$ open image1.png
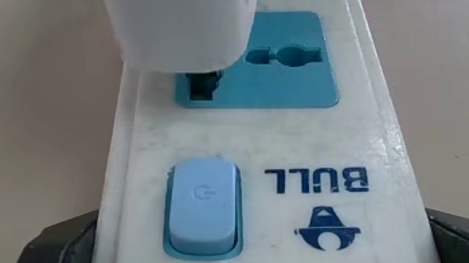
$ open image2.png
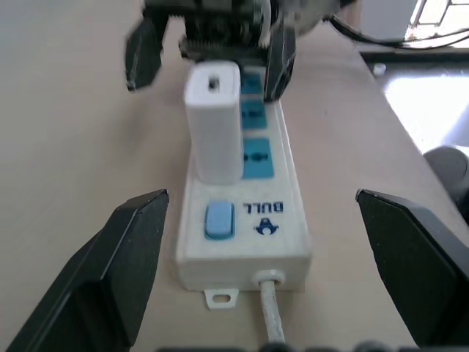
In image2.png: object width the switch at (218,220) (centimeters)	1.3
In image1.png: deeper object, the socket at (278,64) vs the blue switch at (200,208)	socket
